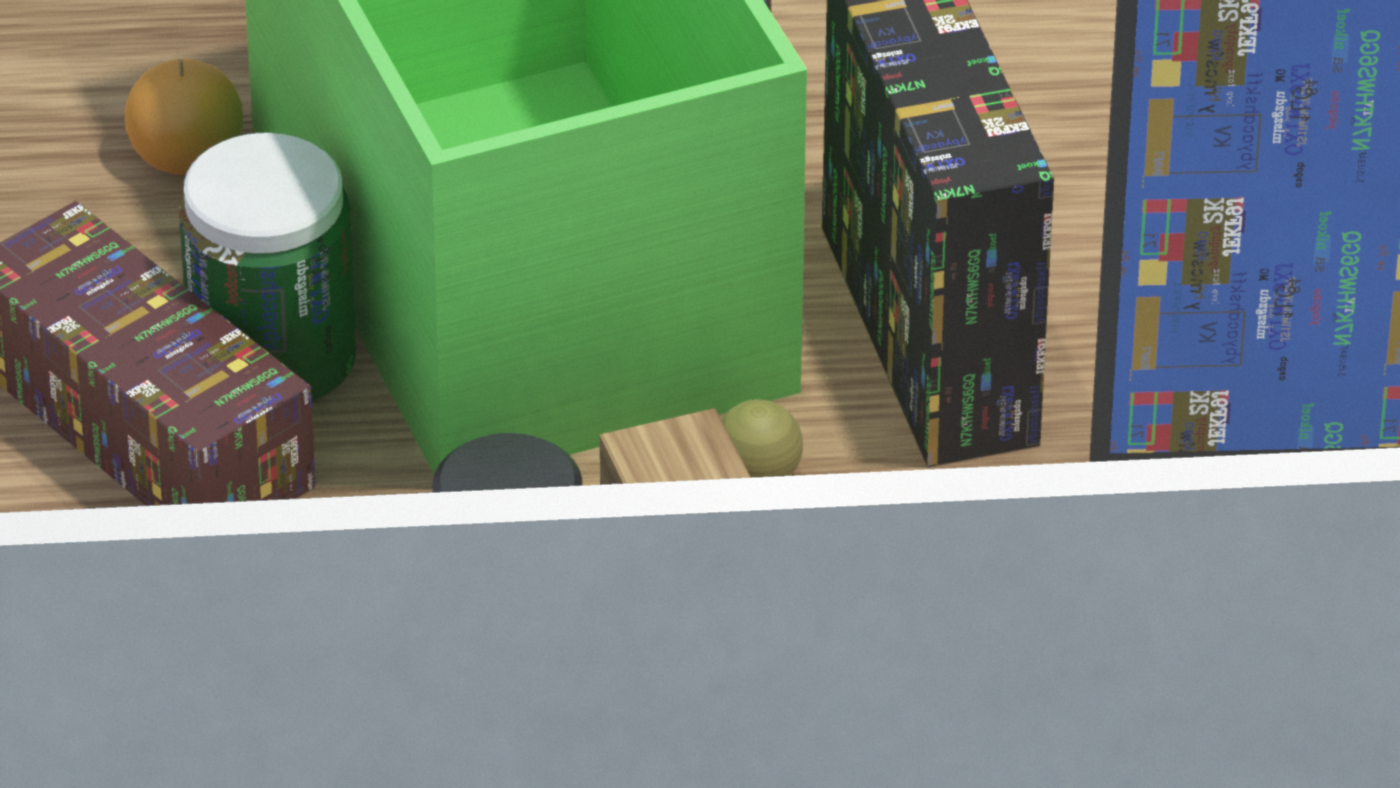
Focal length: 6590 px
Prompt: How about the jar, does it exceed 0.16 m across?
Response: No.

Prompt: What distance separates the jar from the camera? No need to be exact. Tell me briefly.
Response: From the viewpoint of this photo, the jar is 3.4 m away.

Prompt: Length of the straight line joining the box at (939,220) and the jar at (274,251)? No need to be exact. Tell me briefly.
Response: The 3D distance between the box at (939,220) and the jar at (274,251) comes to 0.3 m.

